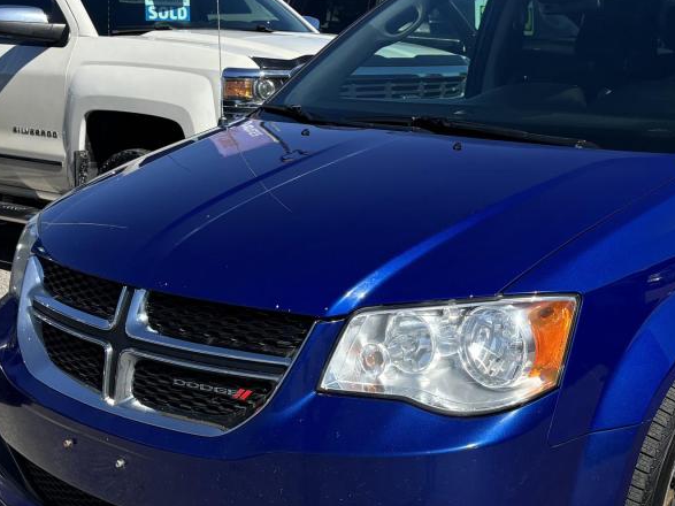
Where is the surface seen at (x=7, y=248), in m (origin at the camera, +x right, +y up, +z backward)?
(-2.03, 0.03, -7.41)

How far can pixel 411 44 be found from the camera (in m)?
3.88

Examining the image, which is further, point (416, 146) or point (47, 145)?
point (47, 145)

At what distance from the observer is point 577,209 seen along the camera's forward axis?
246 centimetres

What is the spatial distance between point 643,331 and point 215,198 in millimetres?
1088

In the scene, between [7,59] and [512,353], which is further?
[7,59]

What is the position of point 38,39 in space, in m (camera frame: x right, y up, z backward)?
(-1.63, 1.17, -6.48)

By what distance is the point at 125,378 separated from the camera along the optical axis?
253 centimetres

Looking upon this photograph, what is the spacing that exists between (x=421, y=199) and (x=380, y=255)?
0.29 metres

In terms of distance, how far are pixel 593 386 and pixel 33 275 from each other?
1453 mm

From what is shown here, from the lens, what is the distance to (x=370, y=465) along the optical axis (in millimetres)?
2180

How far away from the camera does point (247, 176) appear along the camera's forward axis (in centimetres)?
297

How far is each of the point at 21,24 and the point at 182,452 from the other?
175 inches

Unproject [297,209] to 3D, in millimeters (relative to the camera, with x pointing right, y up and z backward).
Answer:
(-90, 100, -2660)

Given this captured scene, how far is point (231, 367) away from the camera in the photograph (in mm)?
2350

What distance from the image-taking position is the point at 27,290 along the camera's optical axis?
295cm

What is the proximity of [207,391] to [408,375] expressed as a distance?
438mm

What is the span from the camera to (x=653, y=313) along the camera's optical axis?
237 centimetres

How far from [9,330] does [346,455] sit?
1.16 metres

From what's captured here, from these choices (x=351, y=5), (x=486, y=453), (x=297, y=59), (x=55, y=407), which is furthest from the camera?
(x=351, y=5)

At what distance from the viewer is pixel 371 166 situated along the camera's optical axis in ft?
9.57

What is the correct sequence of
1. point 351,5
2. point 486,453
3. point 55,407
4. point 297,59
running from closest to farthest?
point 486,453, point 55,407, point 297,59, point 351,5

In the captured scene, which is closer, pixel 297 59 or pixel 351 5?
pixel 297 59
